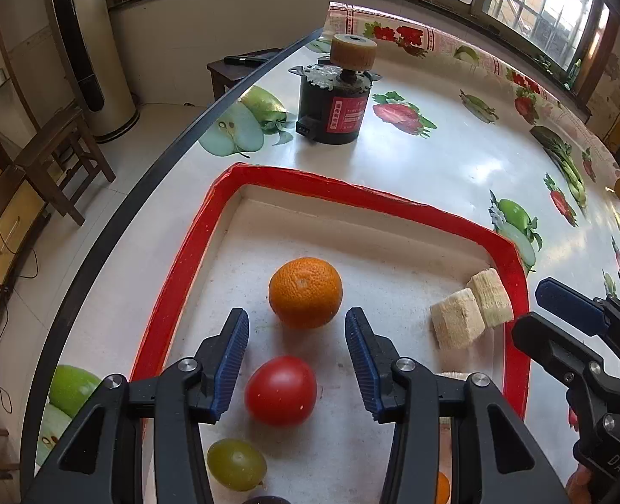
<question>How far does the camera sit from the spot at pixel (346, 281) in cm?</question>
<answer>14.9</answer>
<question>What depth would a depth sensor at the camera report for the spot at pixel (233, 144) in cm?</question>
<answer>18.0</answer>
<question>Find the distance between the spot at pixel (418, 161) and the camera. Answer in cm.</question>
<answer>21.3</answer>
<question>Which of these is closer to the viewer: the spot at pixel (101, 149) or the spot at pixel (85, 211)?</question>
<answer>spot at pixel (85, 211)</answer>
